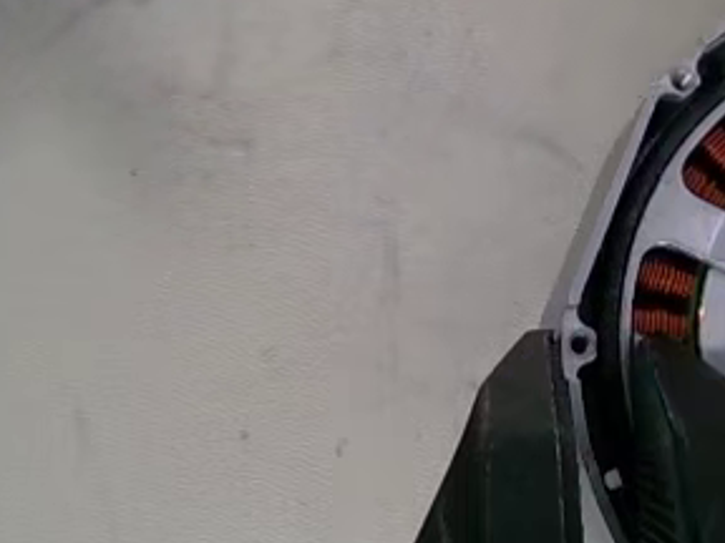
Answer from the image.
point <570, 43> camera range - 160 mm
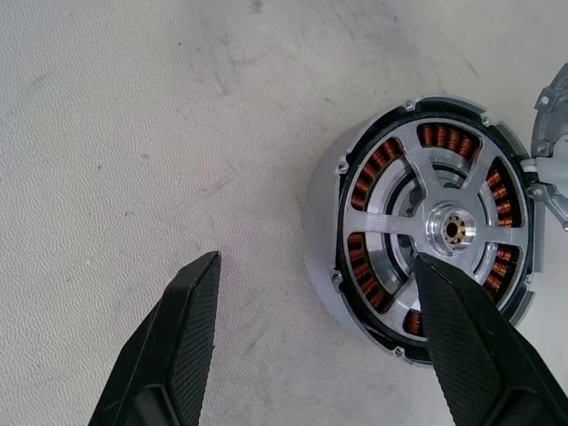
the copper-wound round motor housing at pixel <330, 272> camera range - 103 mm
